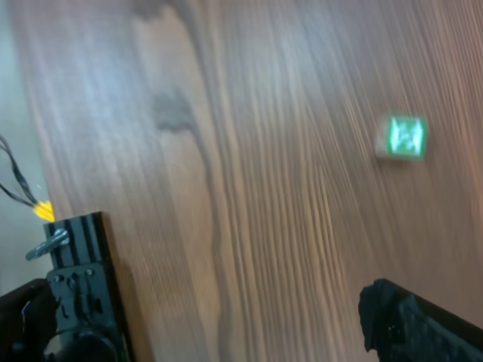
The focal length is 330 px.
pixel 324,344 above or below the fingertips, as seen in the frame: below
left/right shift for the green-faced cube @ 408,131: right: 16.4cm
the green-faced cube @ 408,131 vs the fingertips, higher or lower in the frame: higher
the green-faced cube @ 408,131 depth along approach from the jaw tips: 19.3cm
